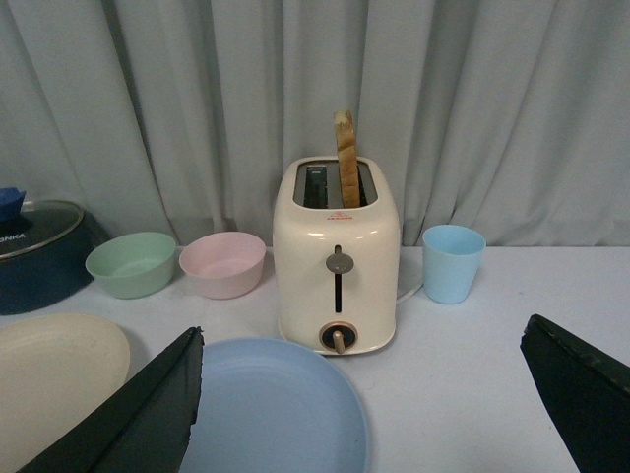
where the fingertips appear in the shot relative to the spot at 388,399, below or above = Above
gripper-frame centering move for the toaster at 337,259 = Right 1 centimeter, down 12 centimeters
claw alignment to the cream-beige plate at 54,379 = Left 28 centimeters, down 26 centimeters
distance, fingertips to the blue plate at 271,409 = 31 centimeters
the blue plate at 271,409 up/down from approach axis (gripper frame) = Down 26 centimeters
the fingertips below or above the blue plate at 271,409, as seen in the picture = Above
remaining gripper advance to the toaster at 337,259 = 22 centimeters
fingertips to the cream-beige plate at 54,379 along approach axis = 20 centimeters
